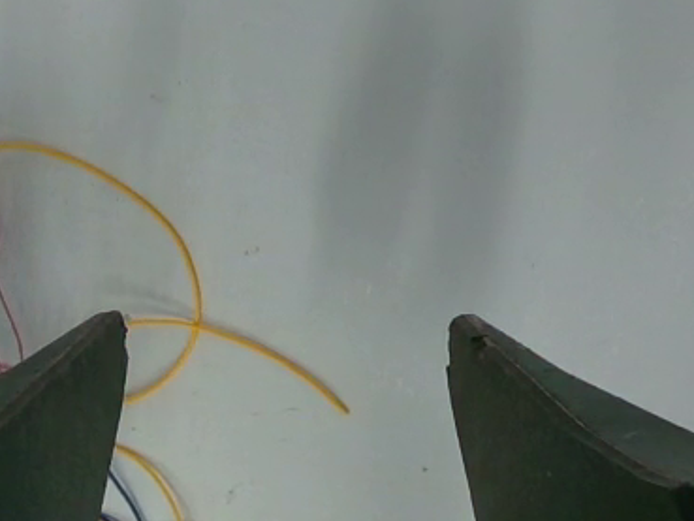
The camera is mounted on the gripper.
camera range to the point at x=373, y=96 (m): 0.244
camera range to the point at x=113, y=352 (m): 0.136
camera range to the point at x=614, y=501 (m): 0.076
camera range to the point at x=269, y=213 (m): 0.261
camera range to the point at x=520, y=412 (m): 0.105
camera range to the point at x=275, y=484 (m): 0.285
